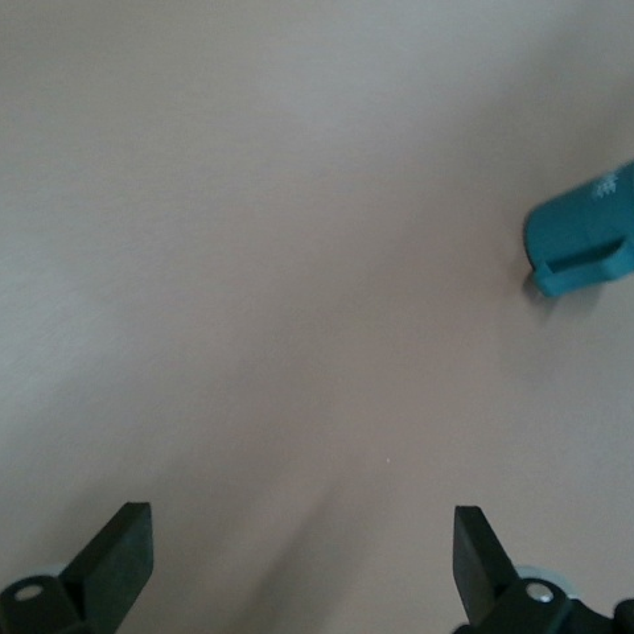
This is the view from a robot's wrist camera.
**How far must the jaws travel forward to reach the level of the cup at [609, 226] in mm? Just the number.**
194

**What is the lateral distance, with direction, from the gripper tips to the cup at [609, 226] in mm?**
right: 196

